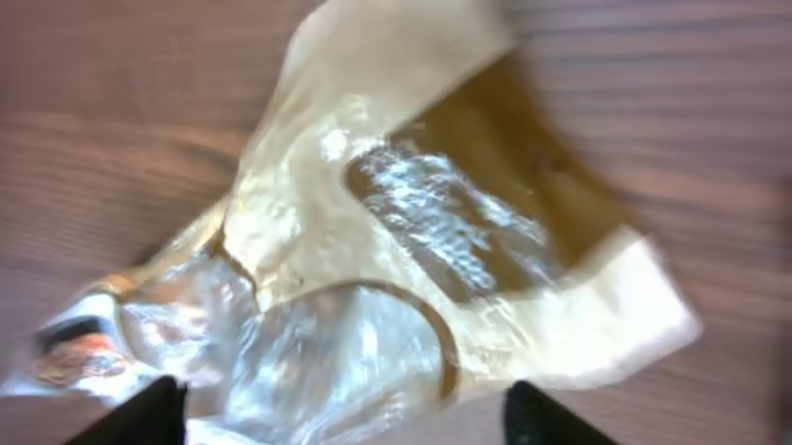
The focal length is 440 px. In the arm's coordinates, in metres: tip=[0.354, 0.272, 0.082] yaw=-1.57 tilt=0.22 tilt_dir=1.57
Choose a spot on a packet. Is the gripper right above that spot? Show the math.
Packet: pixel (418, 264)
Where the gripper would land: (404, 245)
Offset right in the image ~ 0.005 m
Offset up in the image ~ -0.007 m
Image right, in the arm's axes = (cos(yaw), sin(yaw)) = (cos(-1.57), sin(-1.57)) = (0.001, -1.000)
Image up, in the arm's axes = (-sin(yaw), cos(yaw)) = (1.000, 0.001)
Move = offset right * image right + offset up * image up = 0.005 * (0.001, -1.000) + (-0.007) * (1.000, 0.001) = (-0.007, -0.005) m
New position = tip + move = (0.354, 0.272) + (-0.007, -0.005) = (0.347, 0.267) m
Length of the move = sqrt((-0.007)**2 + (-0.005)**2) = 0.009 m
Lined up (within 0.02 m)? 0.009 < 0.02, so yes
